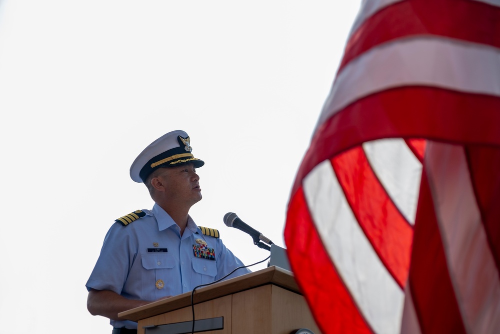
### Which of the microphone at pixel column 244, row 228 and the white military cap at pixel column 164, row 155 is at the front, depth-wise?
The microphone

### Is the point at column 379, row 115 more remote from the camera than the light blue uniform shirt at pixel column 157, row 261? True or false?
False

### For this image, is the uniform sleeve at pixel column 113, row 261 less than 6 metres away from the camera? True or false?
True

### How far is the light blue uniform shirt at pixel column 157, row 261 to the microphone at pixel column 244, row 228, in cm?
Around 51.2 centimetres

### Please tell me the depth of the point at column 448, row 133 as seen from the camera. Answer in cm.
Around 187.4 centimetres

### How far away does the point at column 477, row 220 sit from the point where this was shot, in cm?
Around 190.5 centimetres

